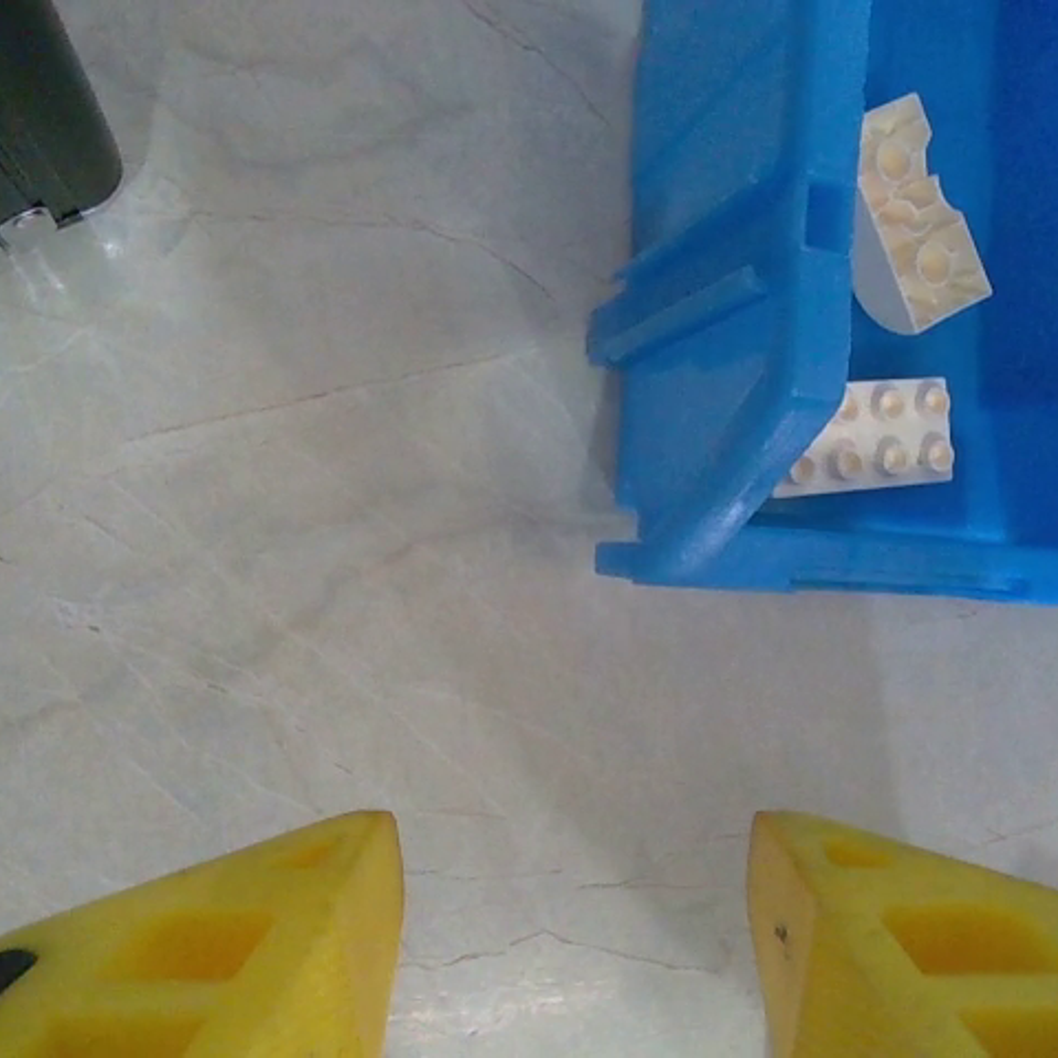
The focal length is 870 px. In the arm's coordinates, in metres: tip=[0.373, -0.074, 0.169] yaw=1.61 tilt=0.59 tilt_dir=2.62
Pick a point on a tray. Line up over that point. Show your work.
Tray: pixel (726, 355)
Going straight down, the gripper lands at: (384, 683)
Error right in the image ≈ 0.055 m
Error up in the image ≈ 0.073 m
Image right, in the arm's axes = (cos(yaw), sin(yaw)) = (cos(1.61), sin(1.61)) = (-0.039, 0.999)
Image up, in the arm's axes = (-sin(yaw), cos(yaw)) = (-0.999, -0.039)
Move = error right × image right + error up × image up = 0.055 × (-0.039, 0.999) + 0.073 × (-0.999, -0.039) = (-0.075, 0.052) m
New position = tip + move = (0.373, -0.074) + (-0.075, 0.052) = (0.298, -0.022) m
Length of the move = √((-0.075)² + 0.052²) = 0.091 m
Lined up before the move (within 0.02 m)? 0.091 ≥ 0.02, so no
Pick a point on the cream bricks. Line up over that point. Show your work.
Cream bricks: pixel (911, 223)
Going straight down, the gripper lands at: (384, 683)
Error right in the image ≈ 0.148 m
Error up in the image ≈ 0.131 m
Image right, in the arm's axes = (cos(yaw), sin(yaw)) = (cos(1.61), sin(1.61)) = (-0.039, 0.999)
Image up, in the arm's axes = (-sin(yaw), cos(yaw)) = (-0.999, -0.039)
Move = error right × image right + error up × image up = 0.148 × (-0.039, 0.999) + 0.131 × (-0.999, -0.039) = (-0.137, 0.143) m
New position = tip + move = (0.373, -0.074) + (-0.137, 0.143) = (0.236, 0.069) m
Length of the move = √((-0.137)² + 0.143²) = 0.198 m
Lined up before the move (within 0.02 m)? 0.198 ≥ 0.02, so no
